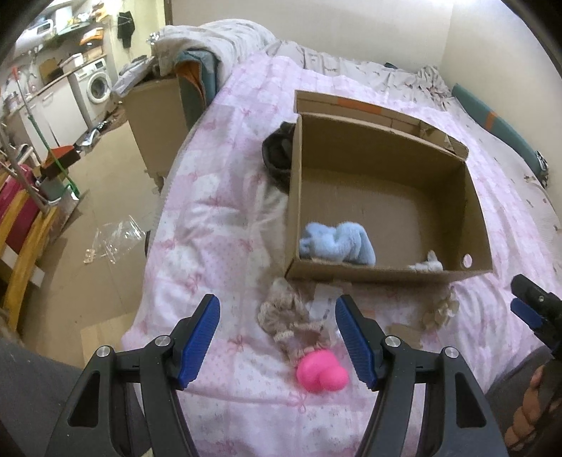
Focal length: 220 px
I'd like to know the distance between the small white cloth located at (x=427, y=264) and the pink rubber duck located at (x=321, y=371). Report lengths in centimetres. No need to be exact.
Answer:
22 centimetres
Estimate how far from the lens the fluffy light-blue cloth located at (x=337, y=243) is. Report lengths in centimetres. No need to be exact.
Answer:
18 centimetres
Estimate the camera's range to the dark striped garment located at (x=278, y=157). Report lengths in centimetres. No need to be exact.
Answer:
35 centimetres
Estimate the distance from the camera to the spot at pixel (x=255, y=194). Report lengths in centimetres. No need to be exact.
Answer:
34 centimetres
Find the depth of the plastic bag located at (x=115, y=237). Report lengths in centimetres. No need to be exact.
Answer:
83 centimetres
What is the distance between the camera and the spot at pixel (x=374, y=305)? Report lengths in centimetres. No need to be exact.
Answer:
24 centimetres
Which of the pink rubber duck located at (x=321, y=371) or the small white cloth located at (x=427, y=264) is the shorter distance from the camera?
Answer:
the pink rubber duck
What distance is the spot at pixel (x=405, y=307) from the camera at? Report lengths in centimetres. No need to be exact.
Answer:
24 centimetres
